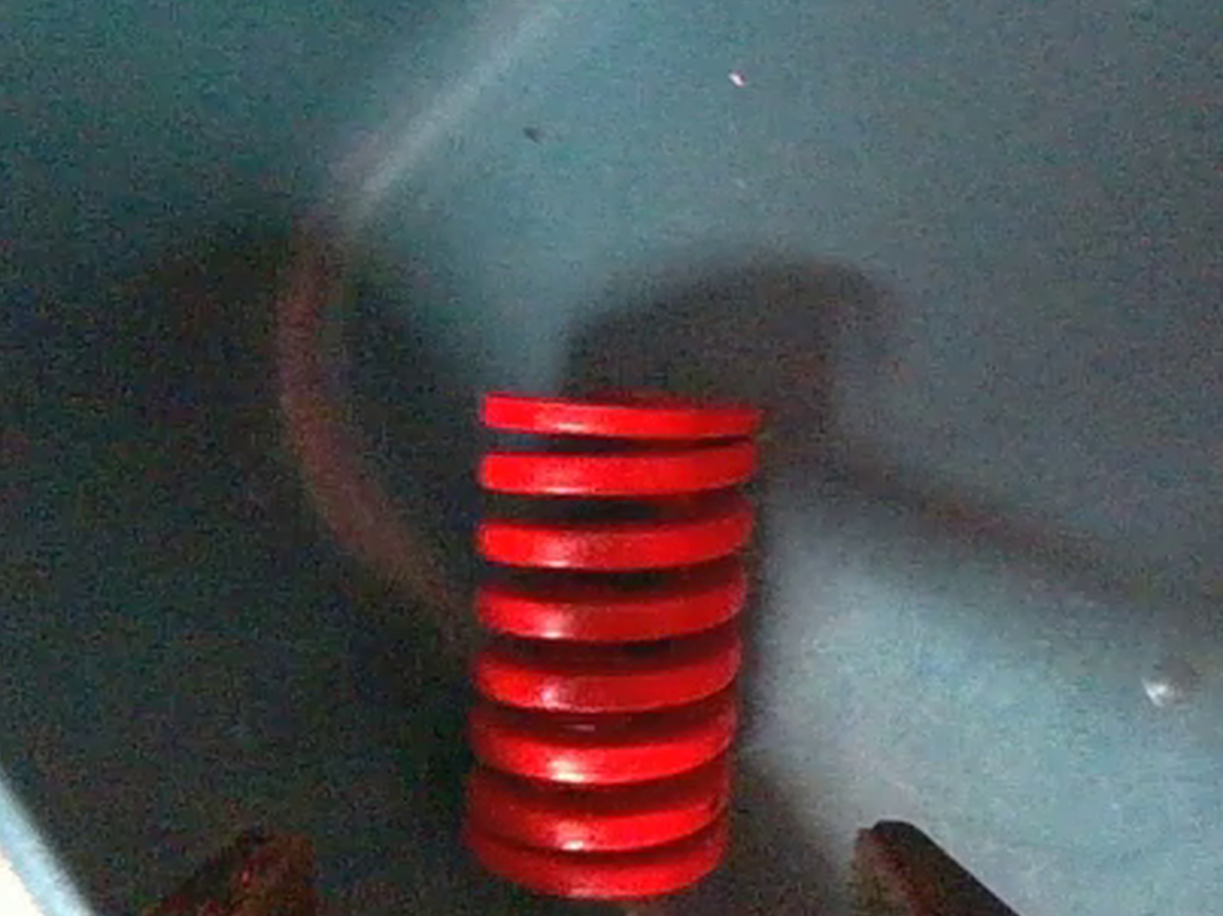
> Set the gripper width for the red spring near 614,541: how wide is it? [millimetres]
27mm
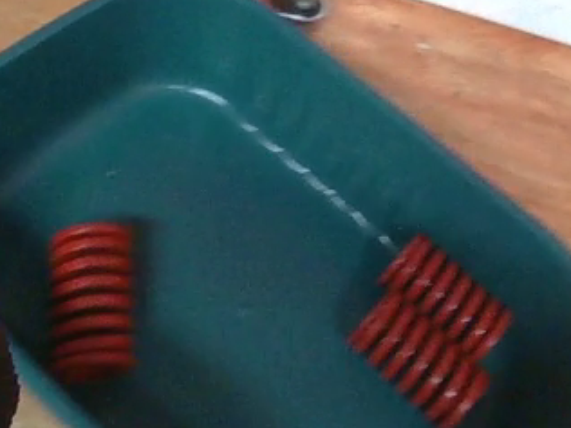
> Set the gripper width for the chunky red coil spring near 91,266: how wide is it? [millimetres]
28mm
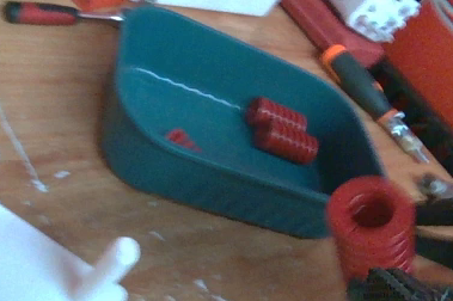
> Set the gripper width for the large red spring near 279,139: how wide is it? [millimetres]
30mm
